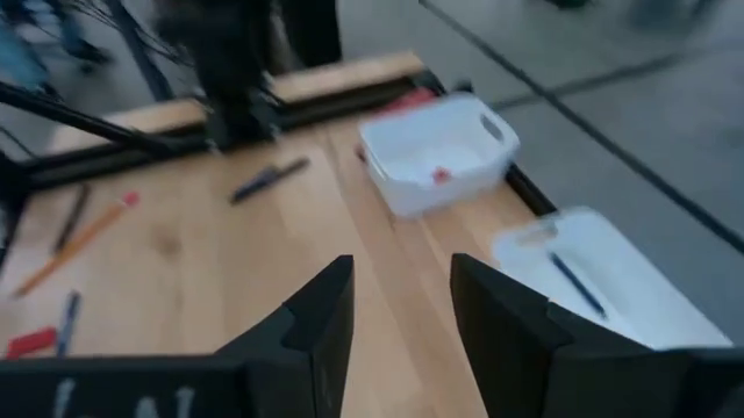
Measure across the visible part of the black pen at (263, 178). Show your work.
Actual span: about 13.3 cm
Edges: (231, 196), (304, 157)
Apparent span = sqrt((304 - 231)^2 + (196 - 157)^2) = 83 px
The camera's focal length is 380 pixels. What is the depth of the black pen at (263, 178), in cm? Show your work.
Distance = focal length * actual span / apparent span = 380 * 13.3 / 83 = 60.9 cm
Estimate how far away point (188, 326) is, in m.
0.44
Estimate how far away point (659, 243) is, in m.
1.47
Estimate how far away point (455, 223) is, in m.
0.53
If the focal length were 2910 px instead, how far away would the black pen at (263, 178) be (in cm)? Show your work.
Distance = focal length * actual span / apparent span = 2910 * 13.3 / 83 = 466.3 cm
